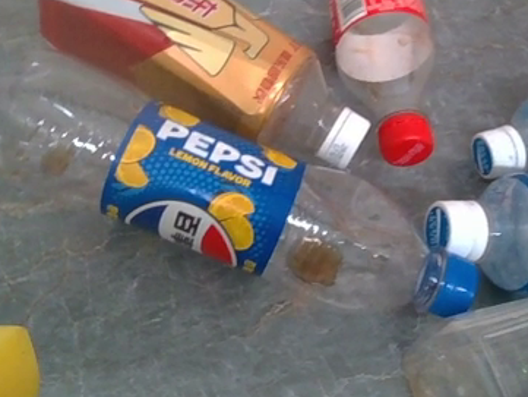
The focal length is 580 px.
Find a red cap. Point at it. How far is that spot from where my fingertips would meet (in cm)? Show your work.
Where the fingertips would meet: at (320, 356), depth ≈ 9.4 cm
Red cap: at (405, 138), depth ≈ 31.1 cm
Forward = object depth − fingertip depth = 31.1 − 9.4 = 21.7 cm
Right of the fingertips ≈ 4.9 cm
Down from the fingertips ≈ -3.7 cm
Distance = √(forward² + right² + down²) = √(21.7² + 4.9² + (-3.7)²) = 22.6 cm
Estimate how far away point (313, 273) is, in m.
0.262
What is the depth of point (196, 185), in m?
0.240
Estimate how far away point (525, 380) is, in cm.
23.5
